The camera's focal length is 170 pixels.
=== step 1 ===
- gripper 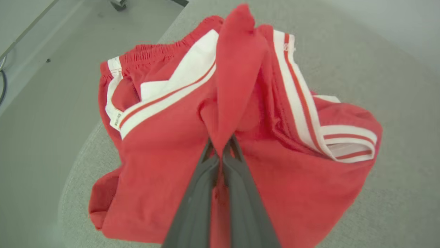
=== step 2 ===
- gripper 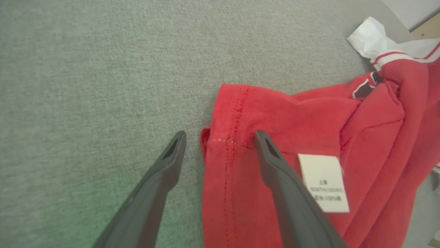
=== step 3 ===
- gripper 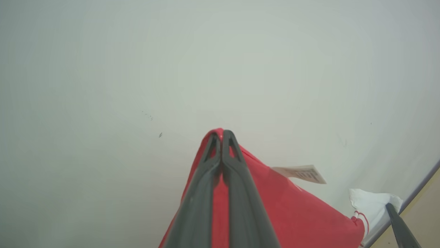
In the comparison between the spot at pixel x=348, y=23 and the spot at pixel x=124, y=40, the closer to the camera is the spot at pixel x=124, y=40.
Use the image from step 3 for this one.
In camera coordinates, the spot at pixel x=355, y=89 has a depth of 45.5 cm.
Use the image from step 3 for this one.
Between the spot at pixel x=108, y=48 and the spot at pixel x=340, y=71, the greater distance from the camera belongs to the spot at pixel x=340, y=71.
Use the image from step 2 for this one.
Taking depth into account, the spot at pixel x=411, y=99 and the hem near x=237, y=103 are 16.1 cm apart.
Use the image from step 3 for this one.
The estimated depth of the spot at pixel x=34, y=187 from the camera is 23.5 cm.
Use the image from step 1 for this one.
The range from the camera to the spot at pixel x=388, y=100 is 22.8 cm.
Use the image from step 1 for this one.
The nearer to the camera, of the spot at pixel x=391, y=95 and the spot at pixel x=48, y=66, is the spot at pixel x=391, y=95.
